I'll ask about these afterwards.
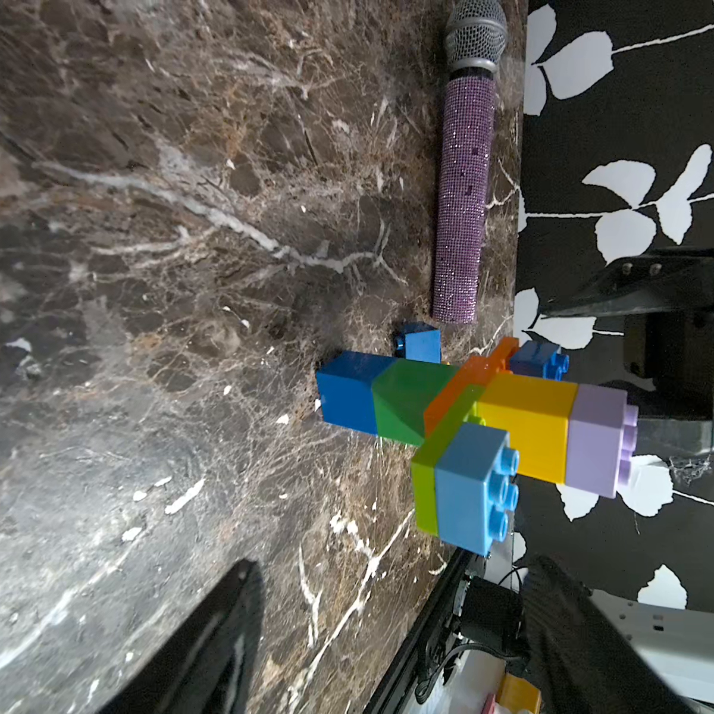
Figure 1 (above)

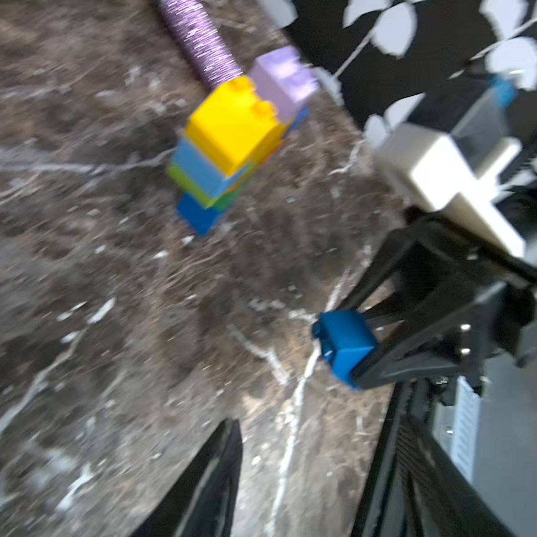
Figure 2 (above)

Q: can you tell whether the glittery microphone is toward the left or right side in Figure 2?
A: left
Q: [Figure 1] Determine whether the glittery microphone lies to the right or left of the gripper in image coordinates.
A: right
